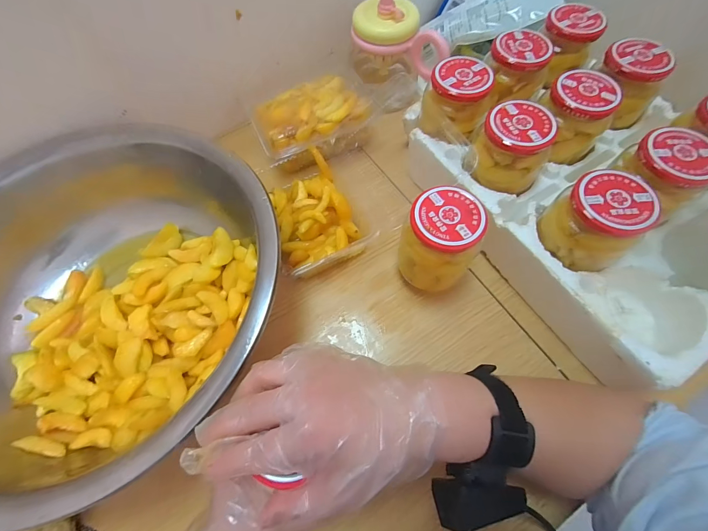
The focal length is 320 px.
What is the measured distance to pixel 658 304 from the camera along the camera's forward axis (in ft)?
1.110

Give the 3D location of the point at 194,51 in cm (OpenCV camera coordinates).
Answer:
(-26.3, -35.3, 52.8)

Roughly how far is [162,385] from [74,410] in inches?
4.09

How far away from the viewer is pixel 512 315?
0.380 m

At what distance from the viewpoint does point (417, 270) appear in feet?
1.138

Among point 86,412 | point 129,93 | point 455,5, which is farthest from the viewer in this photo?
point 455,5

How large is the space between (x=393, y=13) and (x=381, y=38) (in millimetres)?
32

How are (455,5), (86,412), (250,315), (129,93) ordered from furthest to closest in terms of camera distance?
(455,5)
(129,93)
(86,412)
(250,315)

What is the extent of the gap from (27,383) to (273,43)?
1.995 feet

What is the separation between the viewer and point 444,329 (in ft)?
1.236

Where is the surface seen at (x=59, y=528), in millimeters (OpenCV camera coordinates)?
(-270, 241, 294)

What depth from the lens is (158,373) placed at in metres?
0.334

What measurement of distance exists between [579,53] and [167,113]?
2.006 ft

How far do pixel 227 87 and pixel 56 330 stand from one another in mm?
451

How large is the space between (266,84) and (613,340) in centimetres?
63.8

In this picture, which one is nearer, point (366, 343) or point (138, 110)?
point (366, 343)

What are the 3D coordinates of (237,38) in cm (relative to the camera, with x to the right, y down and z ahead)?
(-20.0, -39.1, 55.2)

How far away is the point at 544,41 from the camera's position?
39.1 cm

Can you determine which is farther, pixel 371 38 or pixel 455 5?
pixel 455 5

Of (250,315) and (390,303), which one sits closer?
(250,315)

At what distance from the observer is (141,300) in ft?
1.232

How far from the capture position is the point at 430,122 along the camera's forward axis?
0.405 metres

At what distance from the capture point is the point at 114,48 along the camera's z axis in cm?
46.1
